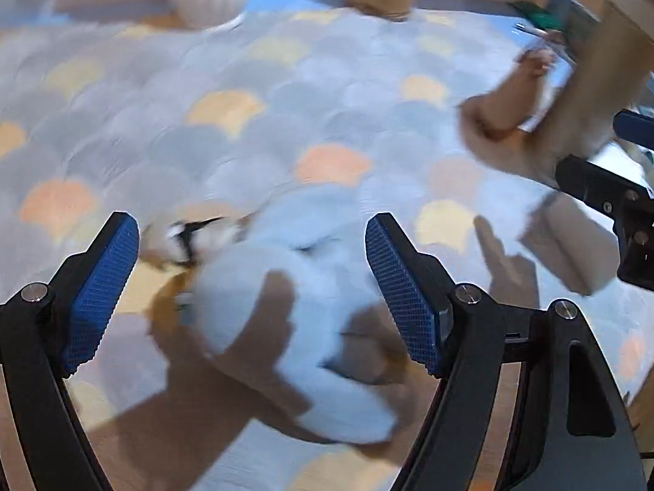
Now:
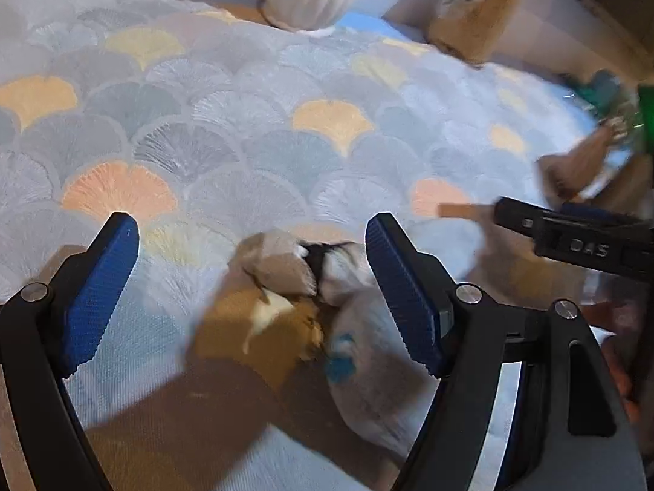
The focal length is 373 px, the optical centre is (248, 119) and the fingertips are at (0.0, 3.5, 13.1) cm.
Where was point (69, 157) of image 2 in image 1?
[23, 183]
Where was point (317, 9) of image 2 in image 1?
[215, 7]
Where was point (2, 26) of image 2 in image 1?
out of view
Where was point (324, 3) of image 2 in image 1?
[220, 1]
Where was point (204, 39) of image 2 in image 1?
[118, 60]
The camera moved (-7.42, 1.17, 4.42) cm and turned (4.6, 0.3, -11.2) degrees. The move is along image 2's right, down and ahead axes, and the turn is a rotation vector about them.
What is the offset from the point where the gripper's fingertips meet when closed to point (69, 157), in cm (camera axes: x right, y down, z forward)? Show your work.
In image 1: (23, 183)
Lens distortion: too large to triangulate
Estimated depth ≈ 17.3 cm
Right of the camera ≈ -9.1 cm
Down from the camera ≈ 1.9 cm
From the fingertips = (right, down, depth) − fingertips = (-9.1, 1.9, 17.3) − (0.0, 3.5, 13.1) = (-9.1, -1.6, 4.2) cm
Would the fingertips close on that exact spot? no
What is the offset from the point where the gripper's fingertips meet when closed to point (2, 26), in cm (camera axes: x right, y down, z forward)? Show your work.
In image 1: out of view, so can't triangulate
Estimated depth ≈ 22.6 cm
Right of the camera ≈ -18.2 cm
Down from the camera ≈ -6.8 cm
From the fingertips = (right, down, depth) − fingertips = (-18.2, -6.8, 22.6) − (0.0, 3.5, 13.1) = (-18.2, -10.3, 9.5) cm
Would the fingertips close on that exact spot? no
